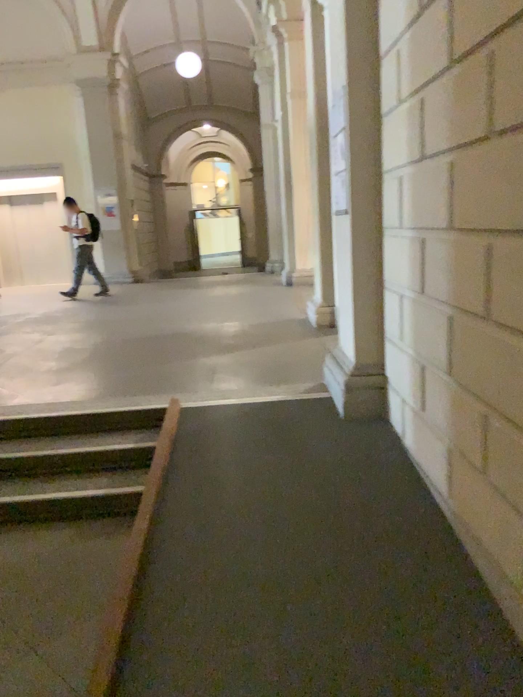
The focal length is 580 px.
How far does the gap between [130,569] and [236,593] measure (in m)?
0.41

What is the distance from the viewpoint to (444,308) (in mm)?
2256

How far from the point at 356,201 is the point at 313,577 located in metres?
2.02

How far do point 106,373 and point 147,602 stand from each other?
8.86ft

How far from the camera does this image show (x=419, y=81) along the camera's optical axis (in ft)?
7.73

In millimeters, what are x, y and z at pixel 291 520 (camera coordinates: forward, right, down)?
(2482, 133, 766)

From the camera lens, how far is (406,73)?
2535mm

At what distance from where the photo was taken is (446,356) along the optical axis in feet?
7.41

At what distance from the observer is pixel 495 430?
1.85 metres

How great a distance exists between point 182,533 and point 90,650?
54cm

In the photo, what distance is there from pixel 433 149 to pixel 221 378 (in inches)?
97.6

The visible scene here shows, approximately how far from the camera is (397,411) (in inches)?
123

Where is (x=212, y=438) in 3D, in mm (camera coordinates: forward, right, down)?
(3277, -270, 551)

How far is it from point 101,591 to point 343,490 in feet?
3.80

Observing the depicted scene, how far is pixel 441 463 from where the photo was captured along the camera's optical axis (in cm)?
243

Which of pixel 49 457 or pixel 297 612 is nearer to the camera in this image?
pixel 297 612

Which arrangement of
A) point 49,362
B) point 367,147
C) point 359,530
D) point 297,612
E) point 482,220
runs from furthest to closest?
point 49,362 > point 367,147 > point 359,530 > point 297,612 > point 482,220

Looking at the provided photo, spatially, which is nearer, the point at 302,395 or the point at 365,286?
the point at 365,286

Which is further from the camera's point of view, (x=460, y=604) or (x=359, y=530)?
(x=359, y=530)

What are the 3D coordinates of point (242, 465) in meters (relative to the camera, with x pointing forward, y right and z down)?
(2.96, -0.09, 0.64)

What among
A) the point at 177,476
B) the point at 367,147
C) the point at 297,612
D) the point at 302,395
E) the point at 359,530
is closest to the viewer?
the point at 297,612

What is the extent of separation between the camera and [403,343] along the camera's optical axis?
289 cm

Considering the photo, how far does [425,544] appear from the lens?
225 cm
